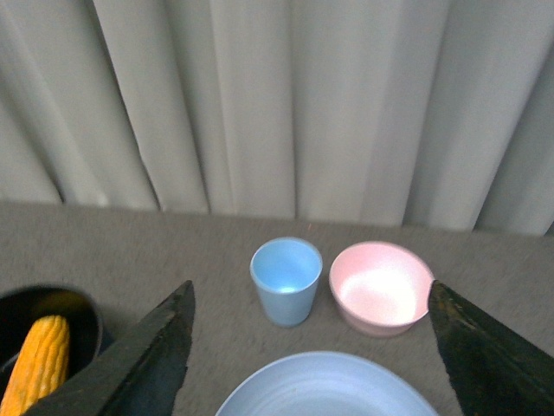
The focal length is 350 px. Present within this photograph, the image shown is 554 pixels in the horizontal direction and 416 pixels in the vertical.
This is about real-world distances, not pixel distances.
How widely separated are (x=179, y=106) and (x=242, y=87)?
98mm

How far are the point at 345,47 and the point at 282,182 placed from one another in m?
0.199

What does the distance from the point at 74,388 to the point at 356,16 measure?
39.6 centimetres

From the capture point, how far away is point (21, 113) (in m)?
0.520

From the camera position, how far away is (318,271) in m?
0.368

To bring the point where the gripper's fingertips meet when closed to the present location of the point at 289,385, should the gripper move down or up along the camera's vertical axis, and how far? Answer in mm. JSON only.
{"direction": "down", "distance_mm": 149}

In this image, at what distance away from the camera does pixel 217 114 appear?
0.458m

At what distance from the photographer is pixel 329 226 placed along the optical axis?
0.538m

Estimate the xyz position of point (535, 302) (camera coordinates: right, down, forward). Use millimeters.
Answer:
(317, 111, 420)

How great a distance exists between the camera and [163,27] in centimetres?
38.3

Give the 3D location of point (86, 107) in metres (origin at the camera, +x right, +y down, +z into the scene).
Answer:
(-0.255, -0.139, 0.455)

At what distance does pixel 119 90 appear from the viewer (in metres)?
0.450

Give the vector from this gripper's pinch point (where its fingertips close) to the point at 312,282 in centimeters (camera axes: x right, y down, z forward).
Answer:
(2.8, 5.0, 25.2)

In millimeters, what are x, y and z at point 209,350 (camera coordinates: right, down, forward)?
(-78, 157, 390)

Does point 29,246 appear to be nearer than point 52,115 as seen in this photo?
No

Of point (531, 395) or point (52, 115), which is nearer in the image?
point (531, 395)

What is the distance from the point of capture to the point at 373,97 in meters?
0.400

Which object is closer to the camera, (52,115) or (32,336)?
(32,336)

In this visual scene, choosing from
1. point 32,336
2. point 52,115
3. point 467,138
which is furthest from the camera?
point 52,115

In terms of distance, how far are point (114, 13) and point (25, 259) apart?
386mm

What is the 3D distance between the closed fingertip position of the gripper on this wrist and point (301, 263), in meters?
0.306

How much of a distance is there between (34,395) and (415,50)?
512 mm

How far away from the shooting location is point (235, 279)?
1.532 ft

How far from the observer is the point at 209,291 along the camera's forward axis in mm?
454

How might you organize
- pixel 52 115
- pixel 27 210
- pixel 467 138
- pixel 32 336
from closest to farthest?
1. pixel 32 336
2. pixel 467 138
3. pixel 52 115
4. pixel 27 210

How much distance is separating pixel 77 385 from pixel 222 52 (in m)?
0.373

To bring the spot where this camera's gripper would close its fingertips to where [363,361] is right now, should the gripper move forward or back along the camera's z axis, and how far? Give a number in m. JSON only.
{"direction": "forward", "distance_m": 0.236}
